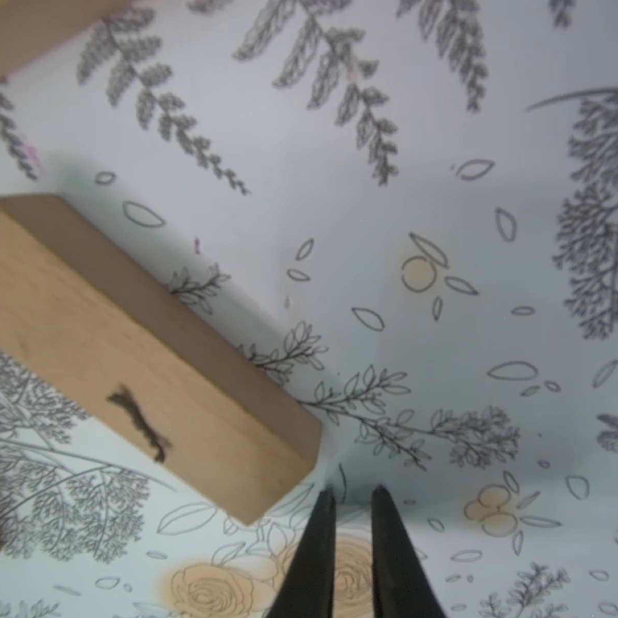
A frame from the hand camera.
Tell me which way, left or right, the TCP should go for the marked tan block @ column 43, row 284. Left, no doubt.
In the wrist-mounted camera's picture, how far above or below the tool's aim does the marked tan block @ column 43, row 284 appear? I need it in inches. Should be 2.5 inches up.
